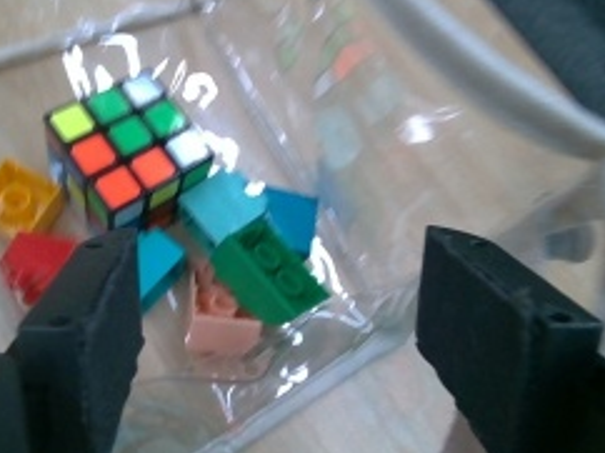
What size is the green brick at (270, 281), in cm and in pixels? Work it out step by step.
Physical size ≈ 4.5 cm
Edge pixels: (231, 237), (298, 314)
Size in the image = √((298 - 231)² + (314 - 237)²) = 102 px
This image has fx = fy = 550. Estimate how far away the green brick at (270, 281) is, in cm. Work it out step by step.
Depth = focal length · physical size / size in the image = 550 · 4.5 / 102 = 24.3 cm
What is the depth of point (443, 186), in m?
0.34
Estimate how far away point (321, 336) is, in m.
0.28
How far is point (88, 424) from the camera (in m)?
0.07
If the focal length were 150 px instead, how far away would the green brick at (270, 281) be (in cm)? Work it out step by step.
Depth = focal length · physical size / size in the image = 150 · 4.5 / 102 = 6.6 cm
